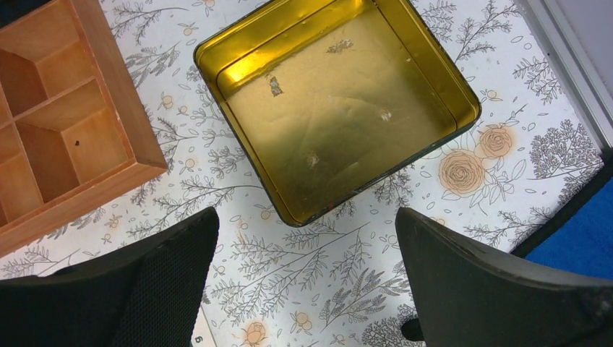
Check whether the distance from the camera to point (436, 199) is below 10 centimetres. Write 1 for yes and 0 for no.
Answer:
0
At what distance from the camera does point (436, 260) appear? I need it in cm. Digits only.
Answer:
10.4
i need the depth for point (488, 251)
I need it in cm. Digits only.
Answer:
9.1
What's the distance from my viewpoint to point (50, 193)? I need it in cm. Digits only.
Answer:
26.8
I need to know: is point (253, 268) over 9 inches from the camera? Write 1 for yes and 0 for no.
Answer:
1
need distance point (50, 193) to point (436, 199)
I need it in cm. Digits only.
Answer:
33.6
